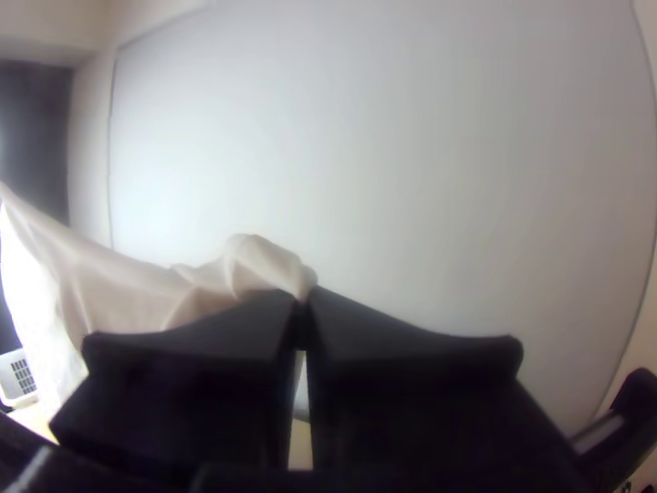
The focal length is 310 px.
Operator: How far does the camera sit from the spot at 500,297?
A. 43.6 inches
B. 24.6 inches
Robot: B. 24.6 inches
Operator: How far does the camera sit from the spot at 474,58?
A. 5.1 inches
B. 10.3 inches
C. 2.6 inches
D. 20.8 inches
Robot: D. 20.8 inches
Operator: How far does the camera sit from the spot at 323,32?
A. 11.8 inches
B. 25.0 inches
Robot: B. 25.0 inches
